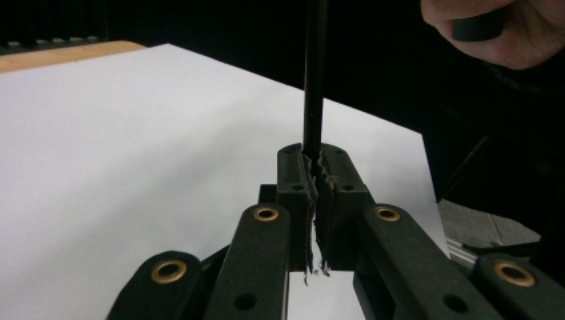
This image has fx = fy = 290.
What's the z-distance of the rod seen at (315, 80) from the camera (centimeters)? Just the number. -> 10
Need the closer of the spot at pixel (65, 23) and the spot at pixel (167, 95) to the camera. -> spot at pixel (167, 95)
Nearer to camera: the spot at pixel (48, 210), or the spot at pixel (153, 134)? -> spot at pixel (48, 210)
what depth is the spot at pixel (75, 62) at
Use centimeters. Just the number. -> 39
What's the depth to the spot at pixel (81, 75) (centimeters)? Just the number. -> 37
